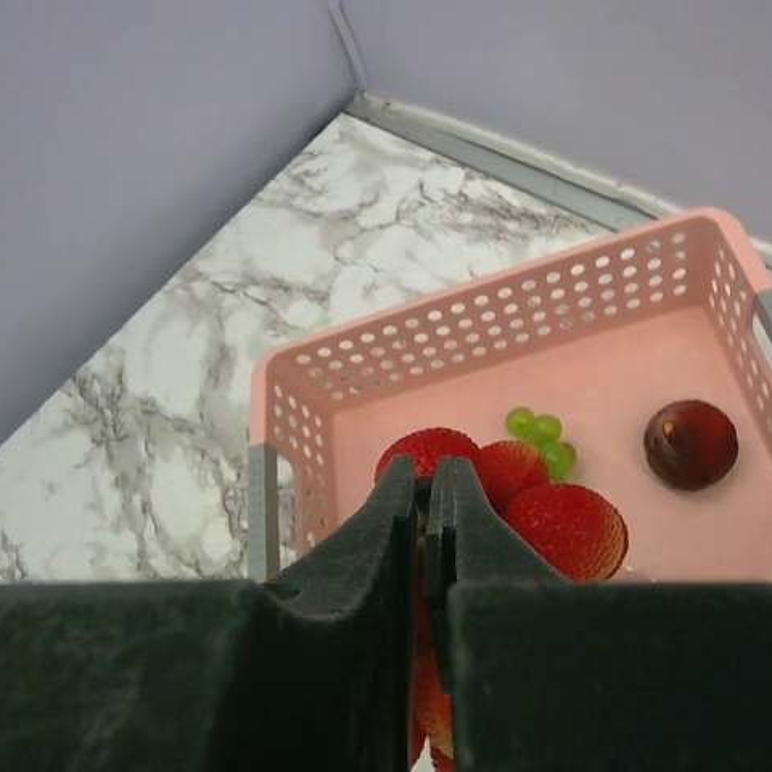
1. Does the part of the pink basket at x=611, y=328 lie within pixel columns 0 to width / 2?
No.
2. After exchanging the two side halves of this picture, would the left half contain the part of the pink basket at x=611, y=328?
Yes.
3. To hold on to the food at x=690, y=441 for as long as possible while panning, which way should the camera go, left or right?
Right.
